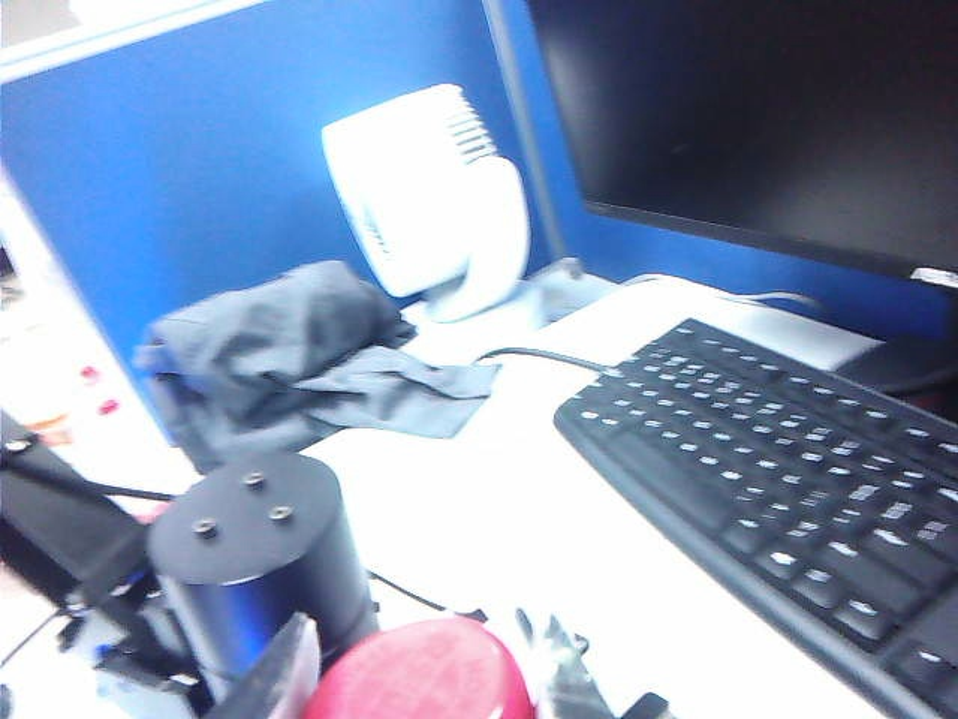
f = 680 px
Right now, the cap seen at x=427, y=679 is 0.4 inches from the gripper tips.
